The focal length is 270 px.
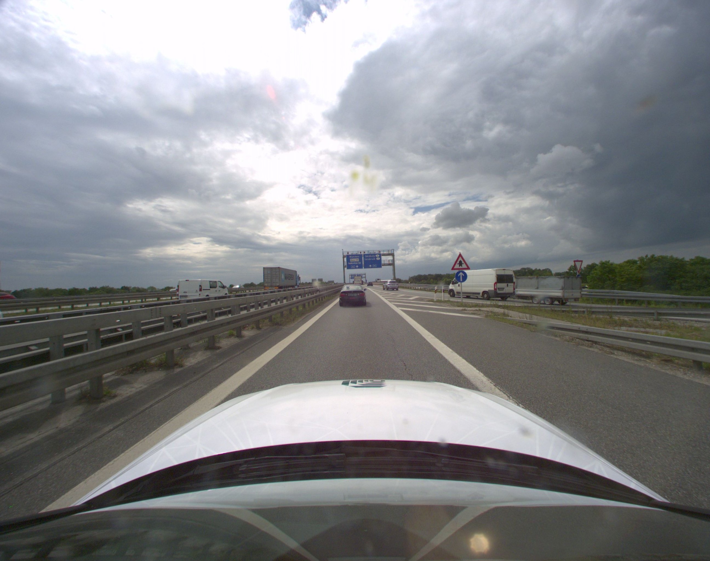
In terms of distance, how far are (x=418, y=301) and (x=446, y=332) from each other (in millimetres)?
11593

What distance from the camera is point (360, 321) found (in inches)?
405

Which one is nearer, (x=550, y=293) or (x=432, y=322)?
(x=432, y=322)

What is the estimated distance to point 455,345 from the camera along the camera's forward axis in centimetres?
621

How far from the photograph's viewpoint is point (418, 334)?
7500mm

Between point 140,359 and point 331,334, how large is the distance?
4.78 meters

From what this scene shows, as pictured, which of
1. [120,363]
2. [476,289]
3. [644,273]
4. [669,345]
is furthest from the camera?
[644,273]

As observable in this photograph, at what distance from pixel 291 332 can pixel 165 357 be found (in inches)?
151

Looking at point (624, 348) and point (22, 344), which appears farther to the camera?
point (624, 348)

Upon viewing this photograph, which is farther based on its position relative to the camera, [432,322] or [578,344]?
[432,322]

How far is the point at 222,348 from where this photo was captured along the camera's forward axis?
21.1 ft

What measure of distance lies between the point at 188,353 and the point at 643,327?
13.7m

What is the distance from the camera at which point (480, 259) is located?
16.0 metres

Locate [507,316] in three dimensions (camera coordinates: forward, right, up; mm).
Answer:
(10441, 5816, -1445)

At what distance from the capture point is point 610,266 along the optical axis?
59.2 metres

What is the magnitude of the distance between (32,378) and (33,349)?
5.59 ft

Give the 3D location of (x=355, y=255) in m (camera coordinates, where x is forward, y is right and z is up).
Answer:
(76.46, -1.26, 6.51)

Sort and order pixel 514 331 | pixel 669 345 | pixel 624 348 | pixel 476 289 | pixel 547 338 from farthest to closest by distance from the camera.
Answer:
pixel 476 289
pixel 514 331
pixel 547 338
pixel 624 348
pixel 669 345

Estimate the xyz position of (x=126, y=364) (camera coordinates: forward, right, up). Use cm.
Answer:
(357, -313, -113)

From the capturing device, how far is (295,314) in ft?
42.1

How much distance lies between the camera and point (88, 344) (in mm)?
4089

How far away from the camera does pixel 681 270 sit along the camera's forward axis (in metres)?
53.7

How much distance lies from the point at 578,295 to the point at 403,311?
34.6 ft
